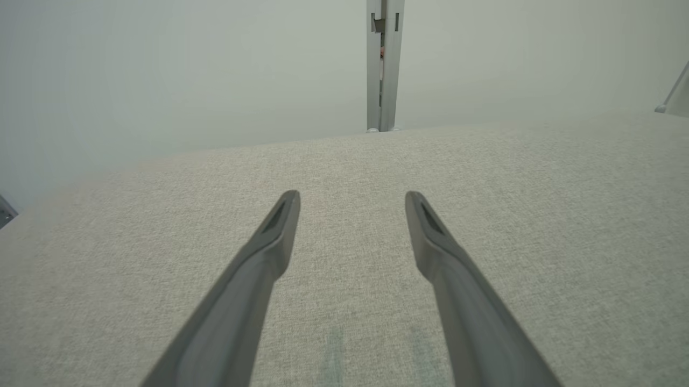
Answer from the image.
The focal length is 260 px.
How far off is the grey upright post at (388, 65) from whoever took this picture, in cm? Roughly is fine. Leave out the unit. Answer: 61
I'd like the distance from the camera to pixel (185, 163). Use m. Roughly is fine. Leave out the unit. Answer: 0.33
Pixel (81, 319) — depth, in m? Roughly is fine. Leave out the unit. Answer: 0.16
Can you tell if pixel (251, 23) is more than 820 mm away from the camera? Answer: No.
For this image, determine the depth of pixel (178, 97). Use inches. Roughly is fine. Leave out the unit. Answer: 22
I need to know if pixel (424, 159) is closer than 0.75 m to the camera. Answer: Yes.
